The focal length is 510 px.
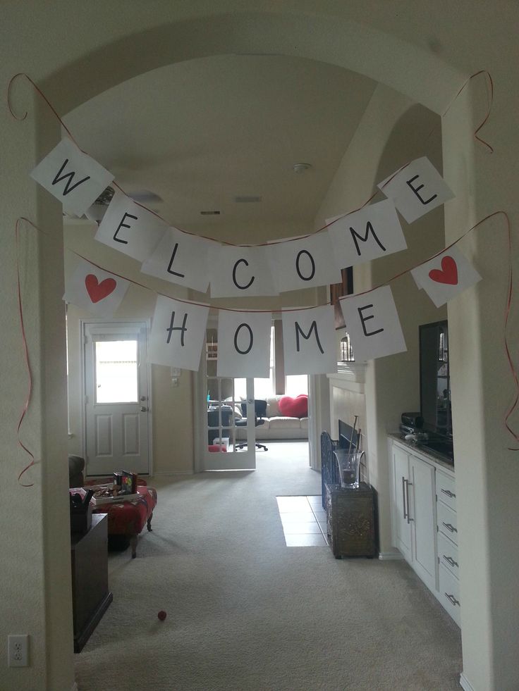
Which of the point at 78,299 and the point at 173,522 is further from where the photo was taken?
the point at 173,522

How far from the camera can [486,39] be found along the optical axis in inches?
71.6

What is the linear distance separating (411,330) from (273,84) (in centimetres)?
179

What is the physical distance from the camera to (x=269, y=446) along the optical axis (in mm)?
8141

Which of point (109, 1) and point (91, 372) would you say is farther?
point (91, 372)

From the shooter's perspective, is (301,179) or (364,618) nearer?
(364,618)

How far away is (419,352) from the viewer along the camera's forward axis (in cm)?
326

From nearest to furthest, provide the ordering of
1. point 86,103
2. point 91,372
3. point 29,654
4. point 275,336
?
point 29,654 → point 86,103 → point 91,372 → point 275,336

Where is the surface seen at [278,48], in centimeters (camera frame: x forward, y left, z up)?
(201, -8, 117)

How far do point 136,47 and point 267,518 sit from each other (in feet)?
11.9

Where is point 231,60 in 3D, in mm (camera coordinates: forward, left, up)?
(2846, 155, 1585)

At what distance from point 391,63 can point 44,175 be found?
1.33 meters

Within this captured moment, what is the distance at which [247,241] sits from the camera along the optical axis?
6.17m

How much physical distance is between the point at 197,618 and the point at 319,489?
285cm

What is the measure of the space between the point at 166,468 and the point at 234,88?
4.38 m

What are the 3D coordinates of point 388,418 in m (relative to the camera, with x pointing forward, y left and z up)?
(3.43, -0.86, -0.49)

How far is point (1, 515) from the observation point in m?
1.78

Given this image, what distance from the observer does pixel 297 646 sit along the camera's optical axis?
2398mm

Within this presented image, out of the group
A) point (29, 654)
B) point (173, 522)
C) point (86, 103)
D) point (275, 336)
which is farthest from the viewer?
point (275, 336)

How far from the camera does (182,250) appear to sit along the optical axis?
2.02 metres

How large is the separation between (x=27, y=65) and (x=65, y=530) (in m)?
1.70

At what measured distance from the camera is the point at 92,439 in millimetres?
6215

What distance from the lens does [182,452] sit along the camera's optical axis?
6160mm
